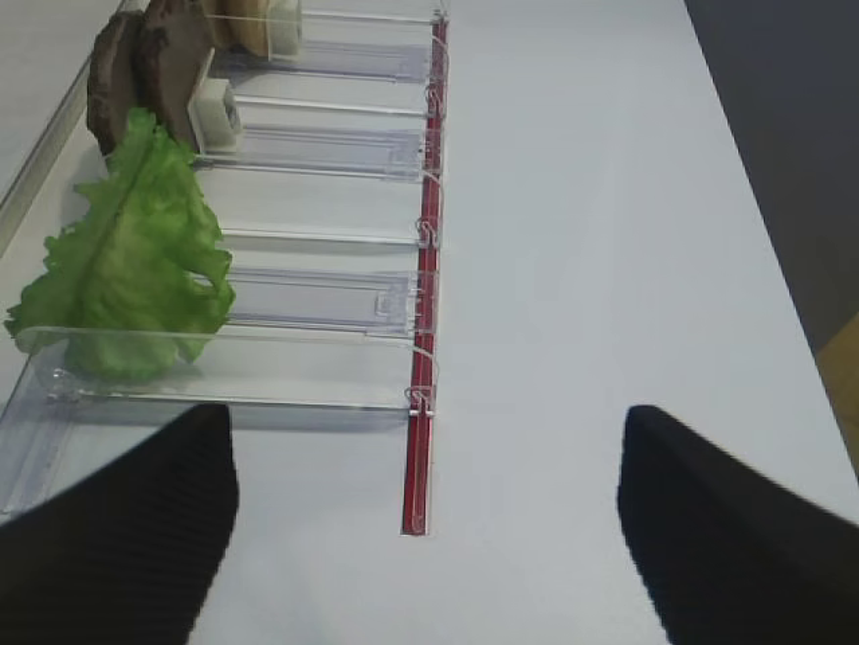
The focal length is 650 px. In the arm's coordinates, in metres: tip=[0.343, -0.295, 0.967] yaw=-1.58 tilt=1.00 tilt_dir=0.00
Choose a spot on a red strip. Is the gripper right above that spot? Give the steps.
Red strip: at (426, 348)
Where the gripper would land: (433, 616)
Gap right in the image ≈ -0.003 m
Gap up in the image ≈ 0.125 m
Image right, in the arm's axes = (cos(yaw), sin(yaw)) = (cos(-1.58), sin(-1.58)) = (-0.009, -1.000)
Image up, in the arm's axes = (-sin(yaw), cos(yaw)) = (1.000, -0.009)
Move = gap right * image right + gap up * image up = -0.003 * (-0.009, -1.000) + 0.125 * (1.000, -0.009) = (0.125, 0.002) m
Target = tip + move = (0.343, -0.295) + (0.125, 0.002) = (0.468, -0.293) m
Length of the move = sqrt(0.125^2 + 0.002^2) = 0.125 m
Lined up (within 0.02 m)? 0.125 >= 0.02, so no
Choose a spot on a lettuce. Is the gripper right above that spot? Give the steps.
Lettuce: at (129, 257)
Where the gripper would land: (433, 616)
Gap right in the image ≈ -0.131 m
Gap up in the image ≈ 0.132 m
Image right, in the arm's axes = (cos(yaw), sin(yaw)) = (cos(-1.58), sin(-1.58)) = (-0.009, -1.000)
Image up, in the arm's axes = (-sin(yaw), cos(yaw)) = (1.000, -0.009)
Move = gap right * image right + gap up * image up = -0.131 * (-0.009, -1.000) + 0.132 * (1.000, -0.009) = (0.133, 0.130) m
Target = tip + move = (0.343, -0.295) + (0.133, 0.130) = (0.476, -0.165) m
Length of the move = sqrt(0.133^2 + 0.130^2) = 0.186 m
Lined up (within 0.02 m)? 0.186 >= 0.02, so no
